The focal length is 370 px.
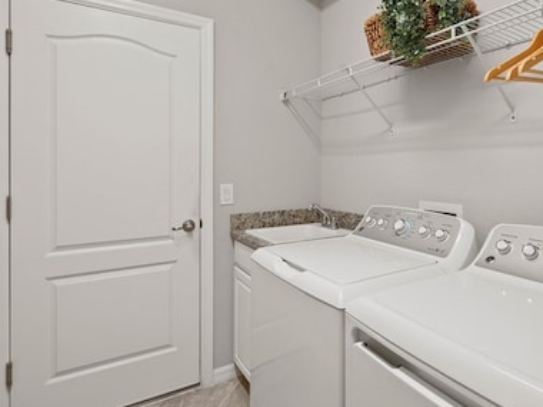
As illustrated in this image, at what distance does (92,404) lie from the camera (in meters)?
2.12

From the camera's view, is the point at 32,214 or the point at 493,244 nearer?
the point at 493,244

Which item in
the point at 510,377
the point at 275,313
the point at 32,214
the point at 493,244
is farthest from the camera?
the point at 32,214

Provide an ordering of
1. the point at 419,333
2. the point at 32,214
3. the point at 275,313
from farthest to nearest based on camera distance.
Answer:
the point at 32,214
the point at 275,313
the point at 419,333

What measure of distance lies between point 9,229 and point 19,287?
0.27m

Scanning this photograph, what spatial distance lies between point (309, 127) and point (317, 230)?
2.31 ft

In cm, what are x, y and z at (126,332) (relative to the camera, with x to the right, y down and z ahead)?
(-71, 64, 216)

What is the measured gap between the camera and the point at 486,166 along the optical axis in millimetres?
1352

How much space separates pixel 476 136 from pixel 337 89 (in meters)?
1.07

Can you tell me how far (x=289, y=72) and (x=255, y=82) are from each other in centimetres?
26

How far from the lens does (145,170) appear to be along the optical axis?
6.95 ft

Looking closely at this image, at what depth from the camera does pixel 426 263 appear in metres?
1.19

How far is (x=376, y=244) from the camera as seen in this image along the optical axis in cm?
150

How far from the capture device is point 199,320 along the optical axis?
2307 mm

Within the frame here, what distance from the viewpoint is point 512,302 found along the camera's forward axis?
0.83 m

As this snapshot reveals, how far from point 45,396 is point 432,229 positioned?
1931 millimetres

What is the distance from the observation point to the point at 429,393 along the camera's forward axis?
70cm

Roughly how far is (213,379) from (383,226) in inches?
56.6

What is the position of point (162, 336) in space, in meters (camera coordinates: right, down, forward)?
(-0.55, 0.70, 2.23)

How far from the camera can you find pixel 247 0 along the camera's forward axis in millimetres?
2291

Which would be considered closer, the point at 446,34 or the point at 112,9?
the point at 446,34

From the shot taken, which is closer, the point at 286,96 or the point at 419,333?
the point at 419,333

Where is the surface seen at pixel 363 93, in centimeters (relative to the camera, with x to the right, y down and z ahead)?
(51, -60, 192)
